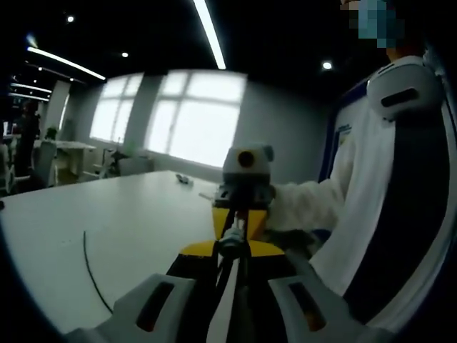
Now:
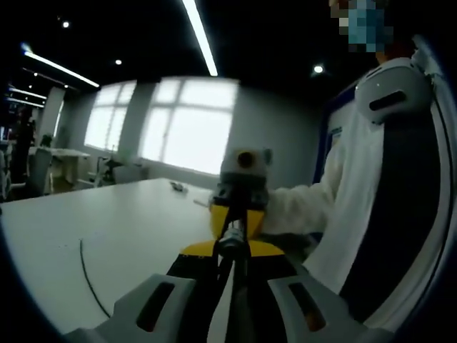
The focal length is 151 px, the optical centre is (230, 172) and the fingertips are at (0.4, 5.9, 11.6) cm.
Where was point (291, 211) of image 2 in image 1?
[300, 207]
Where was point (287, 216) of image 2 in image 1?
[296, 213]
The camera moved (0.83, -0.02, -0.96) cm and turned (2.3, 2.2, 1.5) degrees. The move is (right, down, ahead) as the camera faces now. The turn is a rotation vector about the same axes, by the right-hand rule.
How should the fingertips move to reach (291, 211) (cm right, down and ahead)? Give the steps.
Match in image 1: (300, 207)
Lens distortion: small
With the camera's turn undone = (300, 207) rotated by (-2.3, -2.2, -1.5) degrees = (295, 211)
Parallax in x = 295 − 291 = 4 px, too small to triangulate
Depth by eye ≈ 32.0 cm
Right of the camera ≈ 14.1 cm
Down from the camera ≈ 8.8 cm
Offset = (right, down, depth) − fingertips = (14.1, 8.8, 32.0) − (0.4, 5.9, 11.6) = (13.7, 2.9, 20.4) cm
Between the fingers? no
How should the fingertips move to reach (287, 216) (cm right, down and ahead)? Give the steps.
Match in image 1: (296, 213)
Lens distortion: small
With the camera's turn undone = (296, 213) rotated by (-2.3, -2.2, -1.5) degrees = (291, 217)
Parallax in x = 291 − 287 = 4 px, too small to triangulate
Depth by eye ≈ 32.1 cm
Right of the camera ≈ 13.1 cm
Down from the camera ≈ 10.2 cm
Offset = (right, down, depth) − fingertips = (13.1, 10.2, 32.1) − (0.4, 5.9, 11.6) = (12.7, 4.3, 20.5) cm
Between the fingers? no
